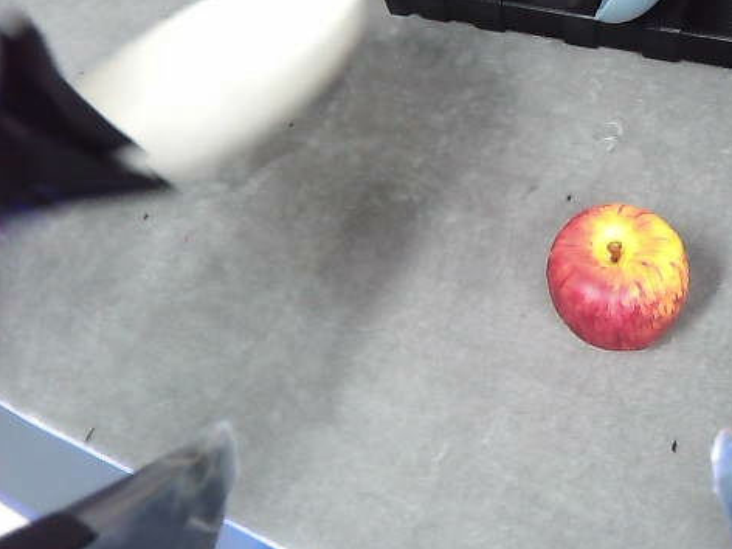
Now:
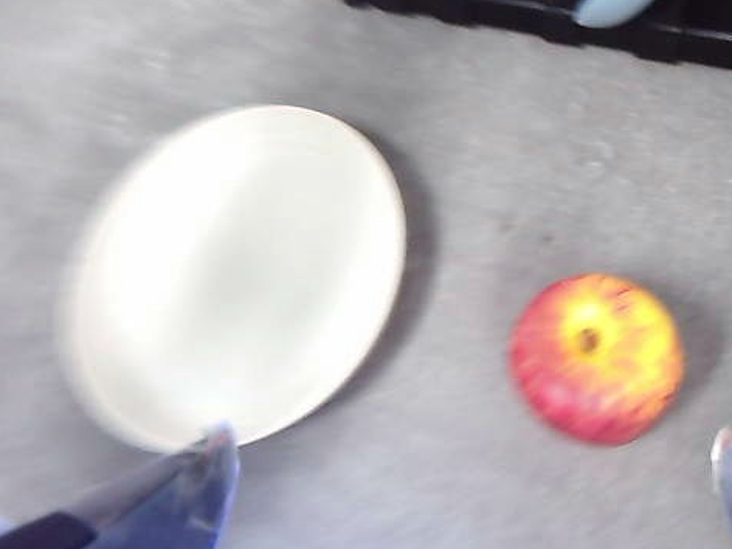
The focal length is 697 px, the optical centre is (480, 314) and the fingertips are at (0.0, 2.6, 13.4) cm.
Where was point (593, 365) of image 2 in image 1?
[618, 268]
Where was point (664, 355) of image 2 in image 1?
[676, 261]
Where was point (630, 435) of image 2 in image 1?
[646, 337]
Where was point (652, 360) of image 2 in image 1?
[666, 263]
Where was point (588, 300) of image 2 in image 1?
[613, 219]
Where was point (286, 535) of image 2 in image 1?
[344, 435]
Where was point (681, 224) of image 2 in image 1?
[682, 184]
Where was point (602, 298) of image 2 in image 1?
[625, 218]
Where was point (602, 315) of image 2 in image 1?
[625, 230]
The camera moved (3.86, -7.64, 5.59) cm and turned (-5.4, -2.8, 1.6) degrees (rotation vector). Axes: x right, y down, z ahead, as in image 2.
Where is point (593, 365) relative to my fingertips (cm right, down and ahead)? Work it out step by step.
Match in image 1: (618, 268)
Lens distortion: small
With the camera's turn undone = (618, 268) rotated by (5.4, 2.8, -1.6) degrees = (653, 196)
Disparity in y = 196 - 365 = -169 px
Pixels from centre = 196 - 314 = -118 px
Depth = (focal length * move down - pixels from centre * move ahead) / disparity = (697 * (-7.64) - (-118) * 5.59) / (-169) = (-5325.08 - (-659.62)) / (-169) = -4665.46 / (-169) = 27.6 cm
Right of the camera = (x - centre x) * depth / focal length = (593 - 480) * 27.6 / 697 = 4.5 cm
Down from the camera = (y - centre y) * depth / focal length = (365 - 314) * 27.6 / 697 = 2.0 cm
From the fingertips = (right, down, depth) - fingertips = (4.5, 2.0, 27.6) - (0.0, 2.6, 13.4) = (4.5, -0.6, 14.2) cm
If I closed now, would that point be between the fingertips? no
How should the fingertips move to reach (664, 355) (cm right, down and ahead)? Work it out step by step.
Match in image 1: (676, 261)
Lens distortion: small
With the camera's turn undone = (676, 261) rotated by (5.4, 2.8, -1.6) degrees = (713, 187)
Disparity in y = 187 - 355 = -168 px
Pixels from centre = 187 - 314 = -127 px
Depth = (focal length * move down - pixels from centre * move ahead) / disparity = (697 * (-7.64) - (-127) * 5.59) / (-168) = (-5325.08 - (-709.93)) / (-168) = -4615.15 / (-168) = 27.5 cm
Right of the camera = (x - centre x) * depth / focal length = (664 - 480) * 27.5 / 697 = 7.3 cm
Down from the camera = (y - centre y) * depth / focal length = (355 - 314) * 27.5 / 697 = 1.6 cm
From the fingertips = (right, down, depth) - fingertips = (7.3, 1.6, 27.5) - (0.0, 2.6, 13.4) = (7.3, -1.0, 14.1) cm
If I closed now, would that point be between the fingertips? no
